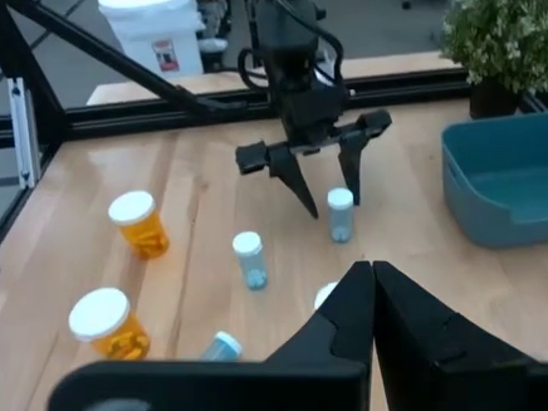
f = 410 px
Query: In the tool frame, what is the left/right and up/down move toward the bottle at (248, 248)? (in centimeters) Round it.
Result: 9 cm left, 11 cm down
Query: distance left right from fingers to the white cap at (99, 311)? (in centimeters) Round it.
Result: 20 cm left
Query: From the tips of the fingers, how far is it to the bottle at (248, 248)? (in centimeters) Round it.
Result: approx. 28 cm
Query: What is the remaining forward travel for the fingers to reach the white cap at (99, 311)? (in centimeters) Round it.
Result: approx. 18 cm
